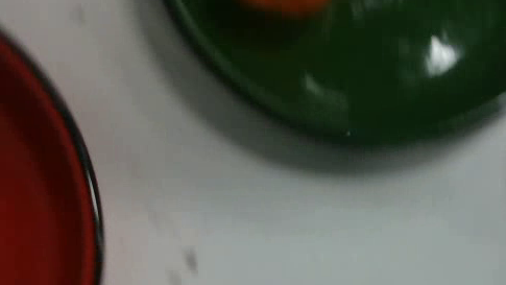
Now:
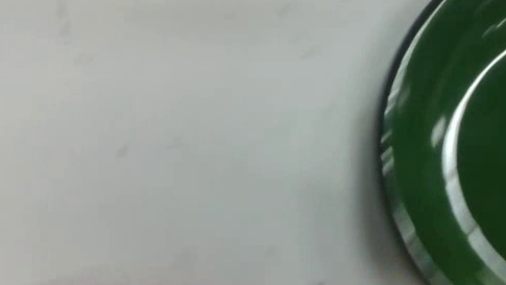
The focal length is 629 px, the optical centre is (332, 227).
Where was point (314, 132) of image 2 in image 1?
out of view
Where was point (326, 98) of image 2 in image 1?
out of view
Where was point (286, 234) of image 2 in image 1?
out of view
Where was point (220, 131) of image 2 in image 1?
out of view
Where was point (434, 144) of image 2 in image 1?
out of view
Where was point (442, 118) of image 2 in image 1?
out of view
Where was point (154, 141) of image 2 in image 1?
out of view
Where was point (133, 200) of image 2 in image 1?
out of view
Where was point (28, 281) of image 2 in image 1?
out of view
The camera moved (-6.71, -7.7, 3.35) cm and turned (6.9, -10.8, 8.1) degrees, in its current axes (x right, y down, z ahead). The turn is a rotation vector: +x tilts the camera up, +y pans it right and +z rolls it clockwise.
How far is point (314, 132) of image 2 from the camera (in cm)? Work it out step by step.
Match in image 1: out of view, so can't triangulate
Depth by eye ≈ 32.4 cm
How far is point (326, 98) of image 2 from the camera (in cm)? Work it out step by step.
Match in image 1: out of view, so can't triangulate
Depth by eye ≈ 32.7 cm
